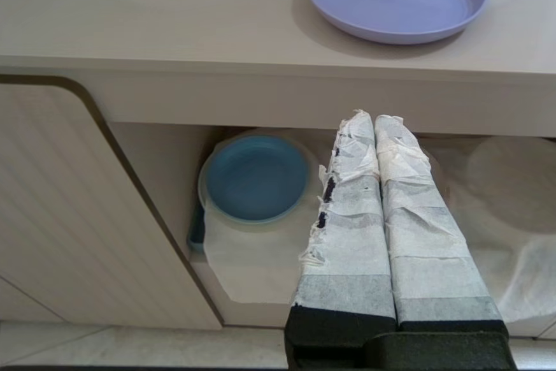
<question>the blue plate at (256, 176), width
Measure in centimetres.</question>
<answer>I'd estimate 20.3 centimetres.</answer>
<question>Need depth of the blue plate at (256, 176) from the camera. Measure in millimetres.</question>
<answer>I'd say 832 millimetres.</answer>
